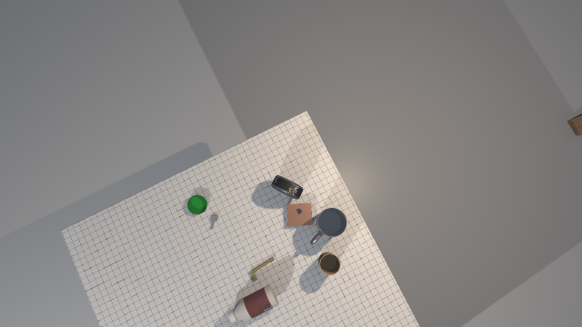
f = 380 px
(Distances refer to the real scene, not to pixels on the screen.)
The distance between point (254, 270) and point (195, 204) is 24.3 centimeters.
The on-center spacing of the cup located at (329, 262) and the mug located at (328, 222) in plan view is 10.7 centimeters.
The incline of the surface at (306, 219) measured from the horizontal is 0 deg.
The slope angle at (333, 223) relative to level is 0 deg.
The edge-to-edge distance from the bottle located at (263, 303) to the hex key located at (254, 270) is 2.7 centimeters.
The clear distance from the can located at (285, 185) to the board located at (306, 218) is 1.5 centimeters.
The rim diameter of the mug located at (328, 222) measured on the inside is 7.3 centimeters.
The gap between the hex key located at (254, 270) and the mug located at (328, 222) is 11.3 centimeters.
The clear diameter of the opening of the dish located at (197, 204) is 5.2 centimeters.
